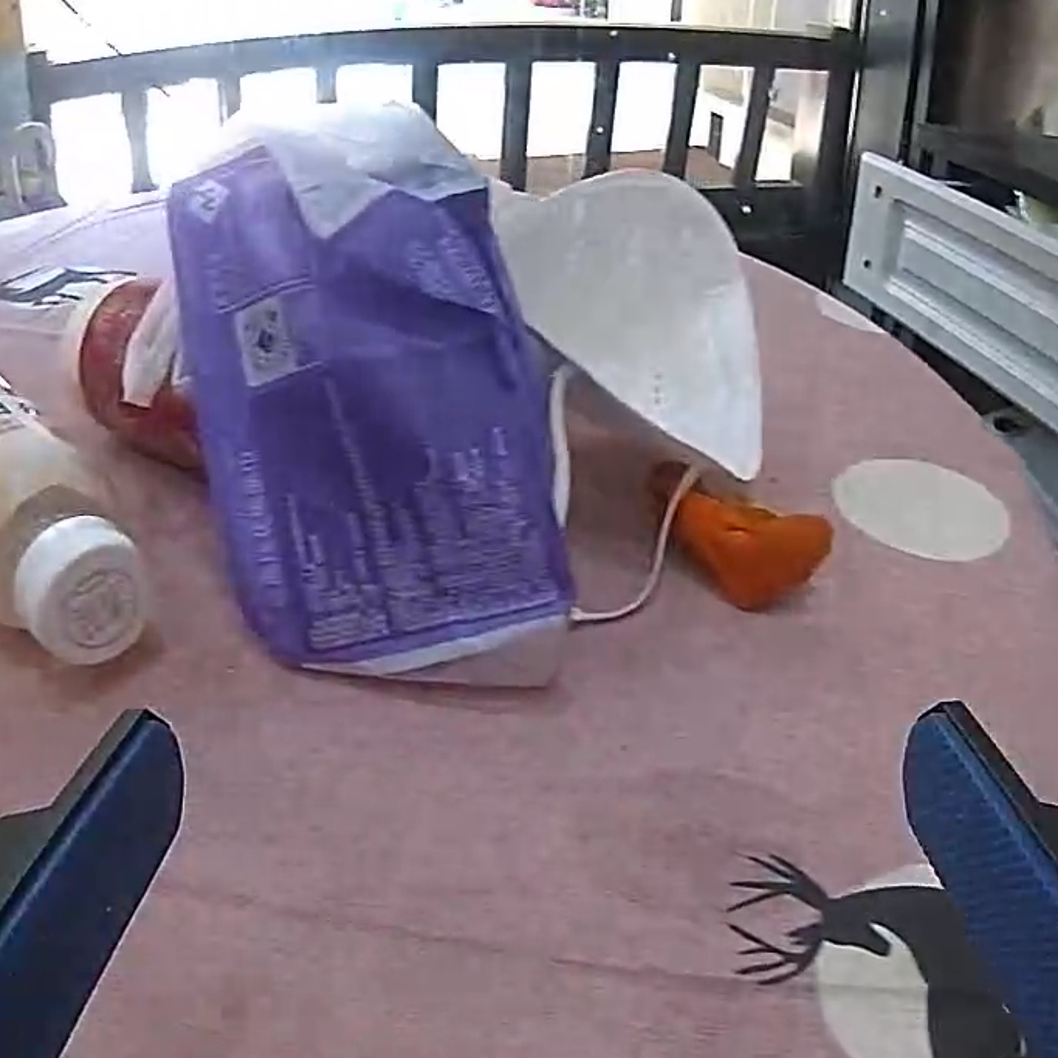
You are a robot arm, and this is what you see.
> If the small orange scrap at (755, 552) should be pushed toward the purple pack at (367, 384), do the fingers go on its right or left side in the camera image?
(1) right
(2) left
1
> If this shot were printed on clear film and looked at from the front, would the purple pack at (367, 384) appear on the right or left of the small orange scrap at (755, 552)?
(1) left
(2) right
1
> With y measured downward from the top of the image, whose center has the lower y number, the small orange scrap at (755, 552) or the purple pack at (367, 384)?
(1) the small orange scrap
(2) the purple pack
2
